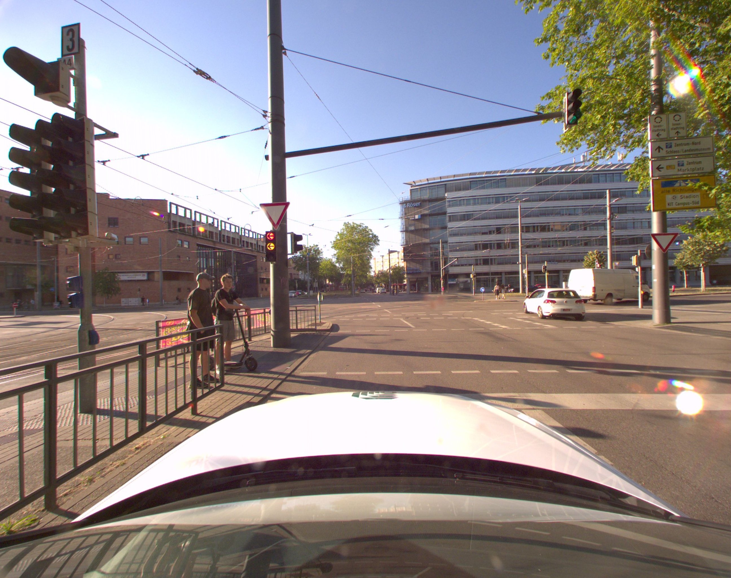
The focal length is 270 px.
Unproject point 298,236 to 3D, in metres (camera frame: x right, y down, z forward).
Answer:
(-2.01, -1.41, 7.61)

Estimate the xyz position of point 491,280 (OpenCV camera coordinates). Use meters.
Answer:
(25.55, -1.53, 58.03)

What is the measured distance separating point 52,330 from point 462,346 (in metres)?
19.7

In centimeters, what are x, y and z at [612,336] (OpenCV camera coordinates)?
(733, 145, 826)

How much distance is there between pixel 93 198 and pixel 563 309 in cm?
1483

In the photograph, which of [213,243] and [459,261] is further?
[213,243]

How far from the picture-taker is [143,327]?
13.8 metres

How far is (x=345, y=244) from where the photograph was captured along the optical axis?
235 ft

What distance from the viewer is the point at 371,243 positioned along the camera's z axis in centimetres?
7363

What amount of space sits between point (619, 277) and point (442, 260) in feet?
126

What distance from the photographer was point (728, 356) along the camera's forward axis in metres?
5.77

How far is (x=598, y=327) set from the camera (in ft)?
32.4

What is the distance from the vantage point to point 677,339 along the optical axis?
299 inches

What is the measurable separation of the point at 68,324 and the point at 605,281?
3582 centimetres

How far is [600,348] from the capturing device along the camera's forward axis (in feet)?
22.3

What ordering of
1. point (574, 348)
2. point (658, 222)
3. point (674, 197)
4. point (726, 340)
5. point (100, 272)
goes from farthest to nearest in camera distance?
point (658, 222) → point (100, 272) → point (674, 197) → point (726, 340) → point (574, 348)

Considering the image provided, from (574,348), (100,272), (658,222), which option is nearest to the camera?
(574,348)

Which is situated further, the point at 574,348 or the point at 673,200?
the point at 673,200

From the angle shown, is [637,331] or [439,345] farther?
[637,331]

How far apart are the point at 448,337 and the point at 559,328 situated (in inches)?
180

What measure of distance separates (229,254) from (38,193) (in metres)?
72.1

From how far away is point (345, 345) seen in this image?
25.1 feet

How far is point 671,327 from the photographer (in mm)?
9530
